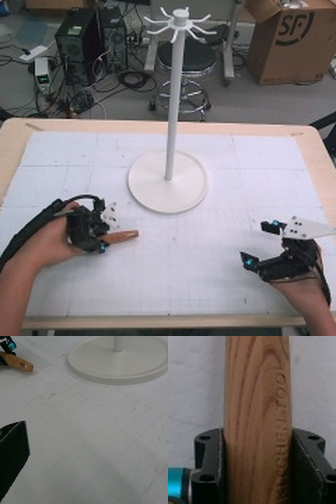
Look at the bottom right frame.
<question>From the spot at pixel (168, 380), how far is the spot at pixel (321, 394) (mm)?</question>
<answer>54 millimetres.</answer>
<question>Which is more close to camera, the spot at pixel (335, 471) or the spot at pixel (197, 366)?</question>
<answer>The spot at pixel (335, 471).</answer>
<question>What's the range from the camera to the spot at pixel (212, 359) (mm)?</question>
<answer>118 millimetres.</answer>
<question>Which has the lower depth value, the spot at pixel (321, 394) or the spot at pixel (282, 394)?</question>
<answer>The spot at pixel (282, 394).</answer>
<question>What's the camera's distance to the spot at pixel (303, 338) (mm)?</question>
<answer>118 millimetres.</answer>
<question>Please compute the straight-line distance between the spot at pixel (212, 359) and the spot at pixel (197, 366). Give it in mm.</question>
<answer>6 millimetres.</answer>
